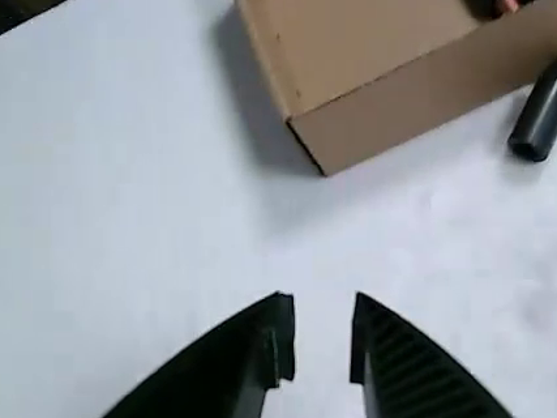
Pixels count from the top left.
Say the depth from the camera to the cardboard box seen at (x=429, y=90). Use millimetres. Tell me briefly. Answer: The depth is 251 mm.
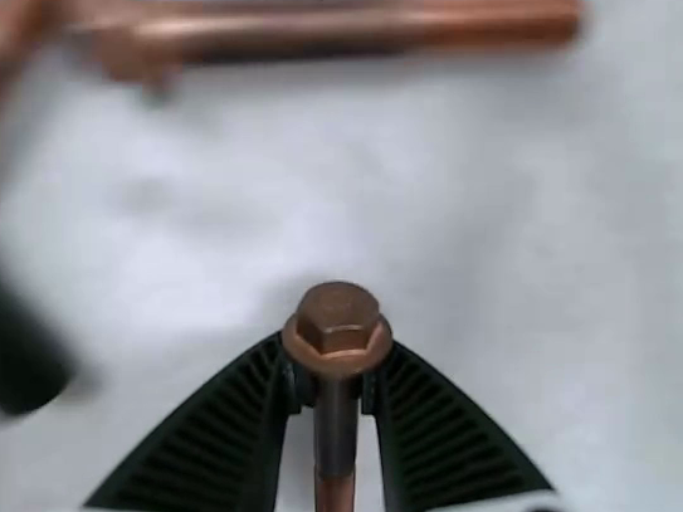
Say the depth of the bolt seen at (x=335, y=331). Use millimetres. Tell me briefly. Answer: The depth is 110 mm.
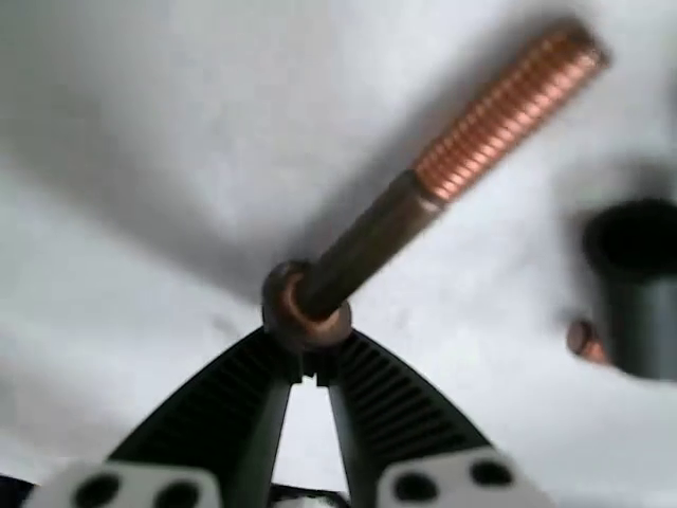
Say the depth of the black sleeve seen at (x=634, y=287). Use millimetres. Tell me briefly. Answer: The depth is 78 mm.
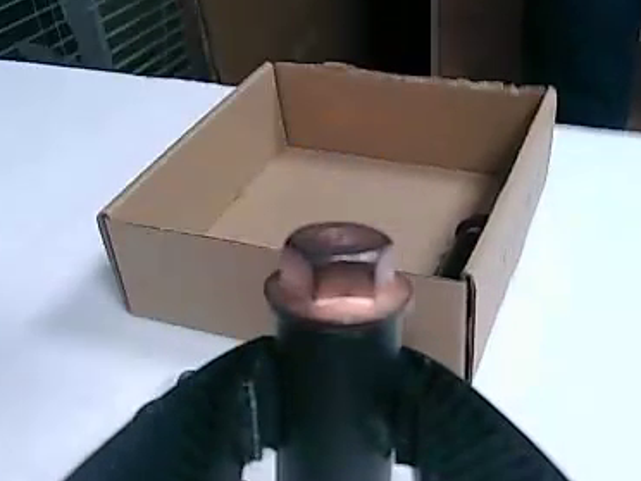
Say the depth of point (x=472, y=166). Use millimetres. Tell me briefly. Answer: The depth is 408 mm.
